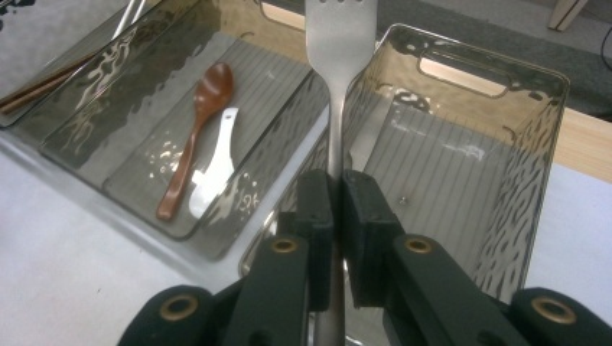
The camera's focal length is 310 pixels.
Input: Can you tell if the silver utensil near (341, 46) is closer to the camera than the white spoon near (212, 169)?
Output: yes
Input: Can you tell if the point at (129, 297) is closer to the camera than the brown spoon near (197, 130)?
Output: yes
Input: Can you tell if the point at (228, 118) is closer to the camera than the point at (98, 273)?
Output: no
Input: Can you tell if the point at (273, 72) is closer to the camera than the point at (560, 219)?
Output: no
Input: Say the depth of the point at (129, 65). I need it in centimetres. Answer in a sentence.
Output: The point at (129, 65) appears at a camera distance of 31.4 centimeters.
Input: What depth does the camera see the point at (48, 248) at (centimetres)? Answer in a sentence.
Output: In this image, the depth of the point at (48, 248) is roughly 28.4 centimeters.
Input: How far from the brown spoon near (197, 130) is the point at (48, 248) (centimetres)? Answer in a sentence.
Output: The actual distance between the point at (48, 248) and the brown spoon near (197, 130) is close to 17.1 centimeters.
